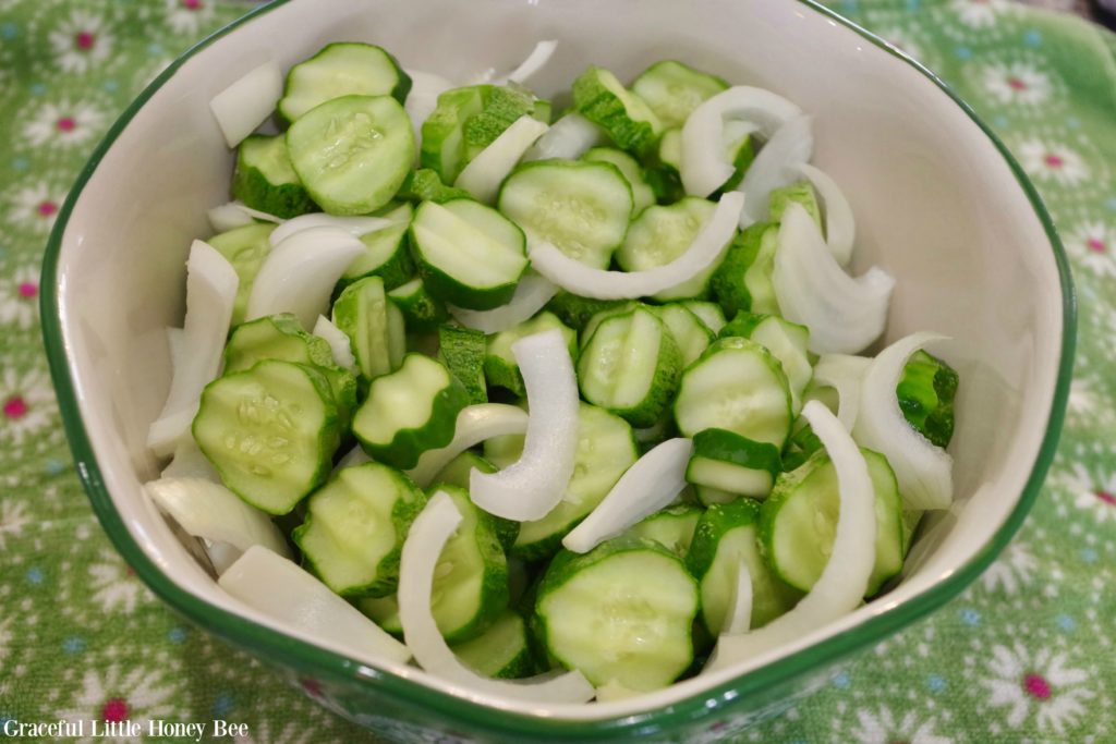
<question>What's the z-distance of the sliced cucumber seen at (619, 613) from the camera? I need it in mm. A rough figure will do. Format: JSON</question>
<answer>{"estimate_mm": 361}</answer>
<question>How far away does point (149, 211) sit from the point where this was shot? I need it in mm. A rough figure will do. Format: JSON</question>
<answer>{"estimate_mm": 416}</answer>
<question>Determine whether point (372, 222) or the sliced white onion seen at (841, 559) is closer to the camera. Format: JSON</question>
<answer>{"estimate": "sliced white onion seen at (841, 559)"}</answer>
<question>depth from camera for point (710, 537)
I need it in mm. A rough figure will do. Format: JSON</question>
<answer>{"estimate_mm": 371}</answer>
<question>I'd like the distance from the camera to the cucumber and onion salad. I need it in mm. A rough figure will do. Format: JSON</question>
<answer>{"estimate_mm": 395}</answer>
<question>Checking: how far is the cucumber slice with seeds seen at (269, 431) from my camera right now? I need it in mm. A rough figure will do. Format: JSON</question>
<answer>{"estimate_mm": 381}</answer>
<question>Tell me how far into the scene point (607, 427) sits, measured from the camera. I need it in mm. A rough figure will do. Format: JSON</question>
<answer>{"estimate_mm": 394}</answer>
